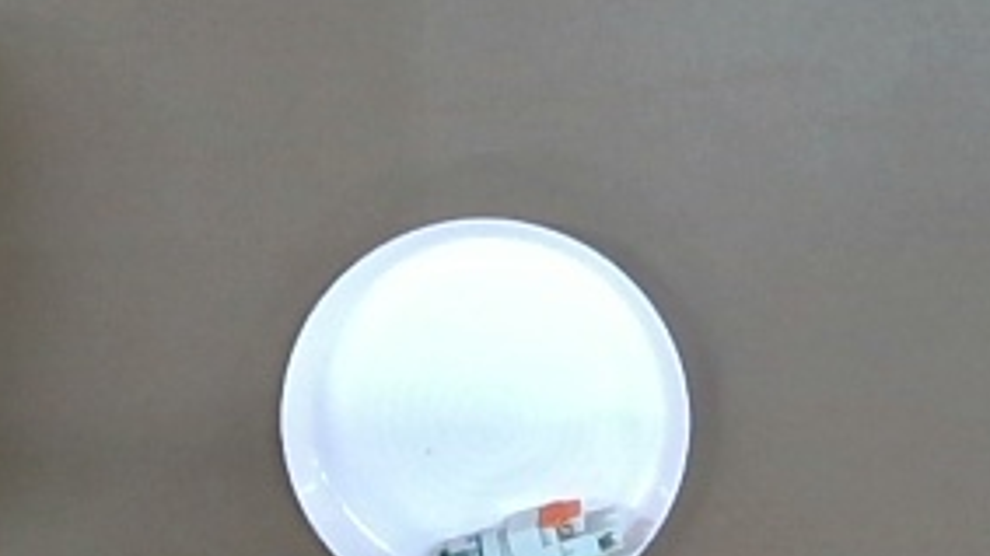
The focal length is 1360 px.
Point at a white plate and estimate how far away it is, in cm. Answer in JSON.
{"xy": [484, 372], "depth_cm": 62.2}
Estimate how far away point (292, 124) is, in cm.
61.6
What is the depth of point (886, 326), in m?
0.62
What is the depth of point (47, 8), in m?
0.61
